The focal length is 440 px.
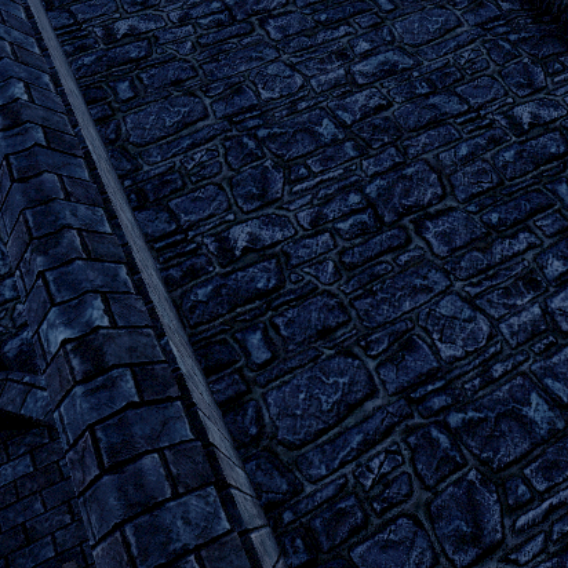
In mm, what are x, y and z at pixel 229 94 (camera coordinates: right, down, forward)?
(-600, -2130, 5220)

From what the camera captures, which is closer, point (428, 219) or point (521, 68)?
point (428, 219)

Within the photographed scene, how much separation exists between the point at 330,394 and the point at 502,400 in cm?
140

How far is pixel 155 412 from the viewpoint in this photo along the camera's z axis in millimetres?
1752

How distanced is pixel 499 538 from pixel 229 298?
2.82m

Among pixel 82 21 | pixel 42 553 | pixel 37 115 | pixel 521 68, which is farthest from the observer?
pixel 82 21

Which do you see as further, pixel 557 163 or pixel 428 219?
pixel 557 163

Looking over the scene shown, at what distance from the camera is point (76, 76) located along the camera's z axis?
5420 millimetres

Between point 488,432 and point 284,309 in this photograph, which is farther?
point 284,309

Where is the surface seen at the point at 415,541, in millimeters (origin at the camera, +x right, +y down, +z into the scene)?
(941, 1835, 2969)

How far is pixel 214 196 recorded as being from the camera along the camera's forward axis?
178 inches

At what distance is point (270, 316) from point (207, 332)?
56 centimetres

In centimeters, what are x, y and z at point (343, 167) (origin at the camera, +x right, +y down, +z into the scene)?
(64, -120, 466)

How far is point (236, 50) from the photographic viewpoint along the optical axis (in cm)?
559

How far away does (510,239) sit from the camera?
13.7 ft

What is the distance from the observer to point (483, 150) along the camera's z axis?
4.72 m

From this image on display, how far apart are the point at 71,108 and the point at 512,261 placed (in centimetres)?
374

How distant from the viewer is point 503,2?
19.4 feet

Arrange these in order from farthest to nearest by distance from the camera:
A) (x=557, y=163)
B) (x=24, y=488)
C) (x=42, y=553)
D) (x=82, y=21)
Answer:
(x=82, y=21) > (x=557, y=163) > (x=24, y=488) > (x=42, y=553)

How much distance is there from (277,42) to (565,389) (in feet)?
16.4

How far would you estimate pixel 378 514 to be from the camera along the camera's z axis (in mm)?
3061

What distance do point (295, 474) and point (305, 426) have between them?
0.37 meters

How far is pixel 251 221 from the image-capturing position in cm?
436
